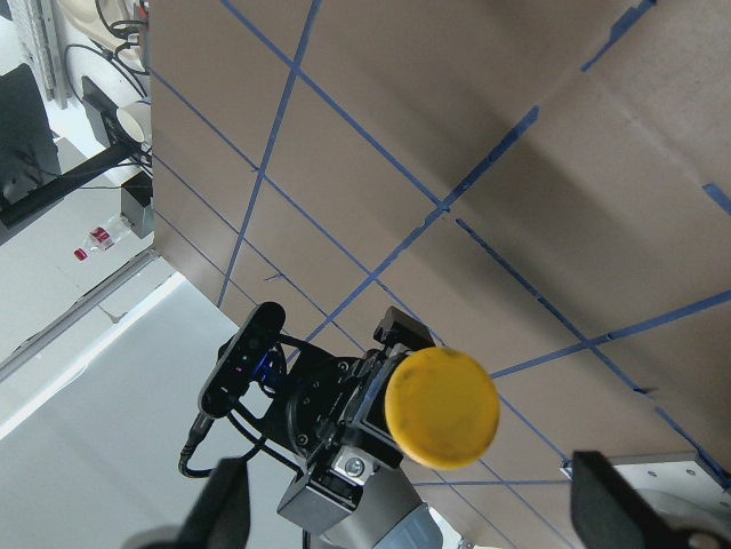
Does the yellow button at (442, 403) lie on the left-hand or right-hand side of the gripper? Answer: The yellow button at (442, 403)? right.
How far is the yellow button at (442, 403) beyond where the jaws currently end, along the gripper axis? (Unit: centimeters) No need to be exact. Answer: It's 2 centimeters.
